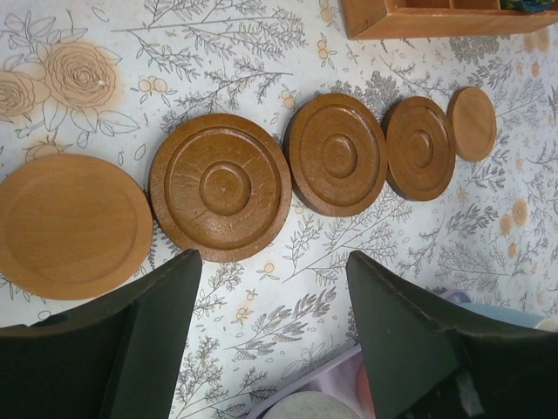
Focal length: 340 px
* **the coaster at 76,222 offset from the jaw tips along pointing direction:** 48mm.
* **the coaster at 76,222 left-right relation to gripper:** Left.
